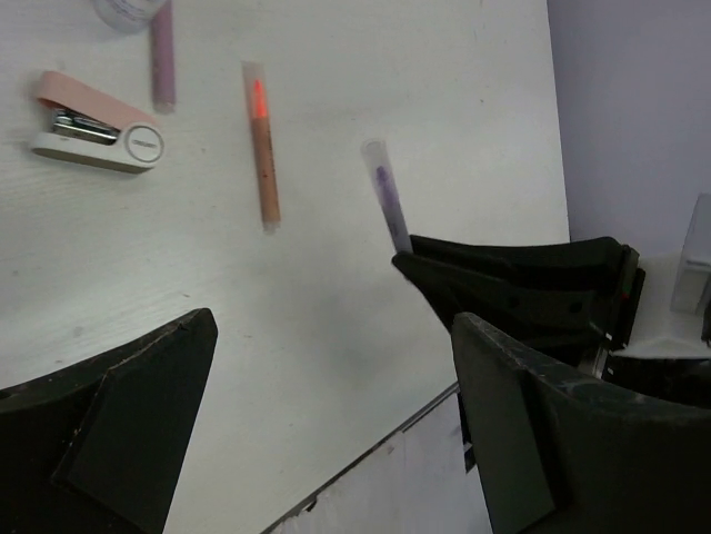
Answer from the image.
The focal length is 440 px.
Measured only along the gripper's pointing direction, how far away from the fingertips is the small pink-white stapler located at (102, 132)? Answer: 126 mm.
Is the grey-purple pen located at (161, 27) less than 310 mm away from the gripper tips or not? Reply YES or NO. Answer: YES.
is the small pink-white stapler located at (102, 132) more right than the gripper fingers
Reply YES or NO. Answer: NO.
